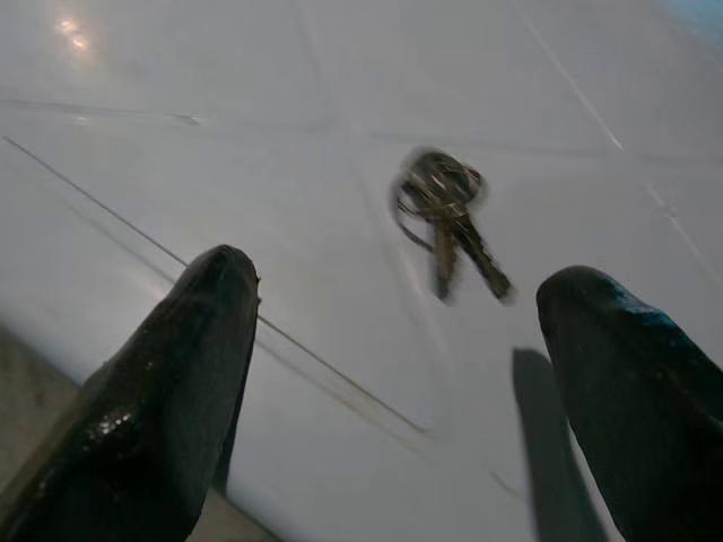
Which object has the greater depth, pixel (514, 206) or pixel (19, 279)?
Of pixel (514, 206) and pixel (19, 279), the one farther from the camera is pixel (514, 206).
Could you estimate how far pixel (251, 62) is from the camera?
The distance between the lens and pixel (251, 62) is 15.2 centimeters.
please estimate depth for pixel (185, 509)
The image puts pixel (185, 509) at a depth of 6.7 centimeters.
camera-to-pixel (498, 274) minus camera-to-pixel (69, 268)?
Measured from the camera, pixel (498, 274) sits behind pixel (69, 268) by 3.1 centimeters.
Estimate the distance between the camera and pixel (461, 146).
Pixel (461, 146) is at a depth of 15.6 centimeters.
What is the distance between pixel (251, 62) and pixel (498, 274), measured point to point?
The actual distance between pixel (251, 62) and pixel (498, 274) is close to 10.6 centimeters.
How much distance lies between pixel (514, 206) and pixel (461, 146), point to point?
The real-world distance between pixel (514, 206) and pixel (461, 146) is approximately 2.8 centimeters.
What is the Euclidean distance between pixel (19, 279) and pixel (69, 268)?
The 3D distance between pixel (19, 279) and pixel (69, 268) comes to 0.9 centimeters.
